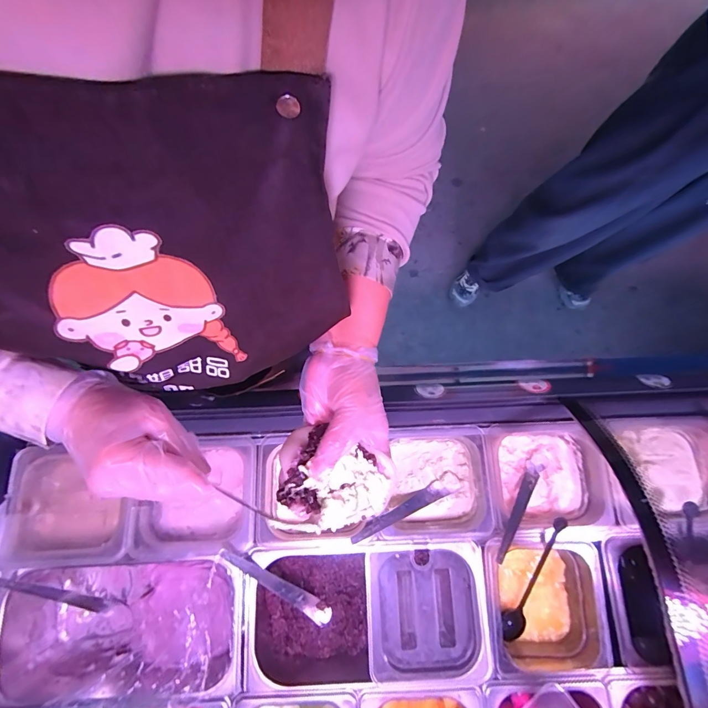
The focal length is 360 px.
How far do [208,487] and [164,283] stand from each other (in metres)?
0.161

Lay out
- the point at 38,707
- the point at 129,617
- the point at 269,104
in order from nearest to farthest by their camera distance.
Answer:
the point at 269,104
the point at 38,707
the point at 129,617

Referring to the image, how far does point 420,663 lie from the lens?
1.578 feet

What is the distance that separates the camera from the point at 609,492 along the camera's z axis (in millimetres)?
549

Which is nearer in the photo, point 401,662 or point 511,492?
point 401,662

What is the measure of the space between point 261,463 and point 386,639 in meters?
0.292

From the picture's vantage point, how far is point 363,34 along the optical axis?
0.170m

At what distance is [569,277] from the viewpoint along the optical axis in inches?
57.53

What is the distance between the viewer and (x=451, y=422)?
1.838ft

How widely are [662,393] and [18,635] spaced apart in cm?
101.9

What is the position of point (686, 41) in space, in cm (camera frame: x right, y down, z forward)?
(60.2, -56.5, 65.5)

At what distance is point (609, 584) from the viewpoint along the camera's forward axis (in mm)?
517

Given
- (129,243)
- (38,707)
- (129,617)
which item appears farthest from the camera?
(129,617)

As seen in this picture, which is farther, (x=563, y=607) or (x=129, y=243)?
(x=563, y=607)

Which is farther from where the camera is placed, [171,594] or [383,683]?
[171,594]

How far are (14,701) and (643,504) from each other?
32.32 inches

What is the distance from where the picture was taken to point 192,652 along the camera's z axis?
1.606 ft

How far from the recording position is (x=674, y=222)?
0.930m

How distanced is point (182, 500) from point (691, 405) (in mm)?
810

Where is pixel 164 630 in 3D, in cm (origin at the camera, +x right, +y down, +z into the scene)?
(-27.1, 39.4, 51.6)

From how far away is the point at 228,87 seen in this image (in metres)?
0.165

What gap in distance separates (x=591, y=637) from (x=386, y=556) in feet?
0.996

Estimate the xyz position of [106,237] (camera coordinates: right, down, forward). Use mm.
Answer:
(-138, -65, 202)
